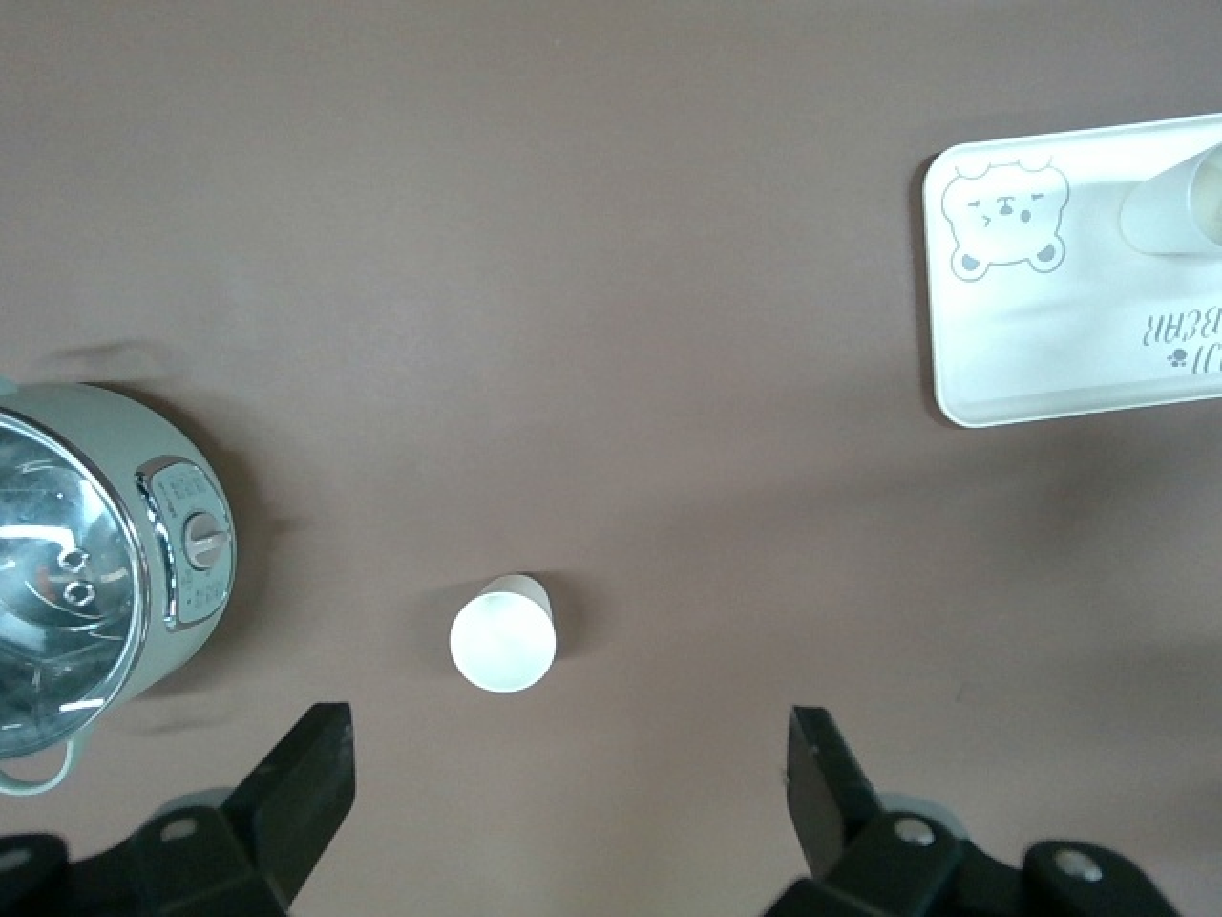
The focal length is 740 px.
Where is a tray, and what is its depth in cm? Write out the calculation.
Pixel: (1054, 319)
Opposite edges: (1064, 134), (1097, 411)
Apparent span = √((1097 - 1064)² + (411 - 134)²) = 279 px
Actual span ≈ 22.2 cm
Depth = focal length · actual span / apparent span = 740 · 22.2 / 279 = 58.9 cm
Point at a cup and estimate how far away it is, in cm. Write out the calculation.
Pixel: (503, 635)
Opposite edges: (451, 634), (554, 634)
Apparent span = 554 - 451 = 103 px
Actual span ≈ 7.4 cm
Depth = focal length · actual span / apparent span = 740 · 7.4 / 103 = 53.2 cm
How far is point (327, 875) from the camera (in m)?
0.65
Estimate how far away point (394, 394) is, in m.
0.59
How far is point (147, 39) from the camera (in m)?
0.55
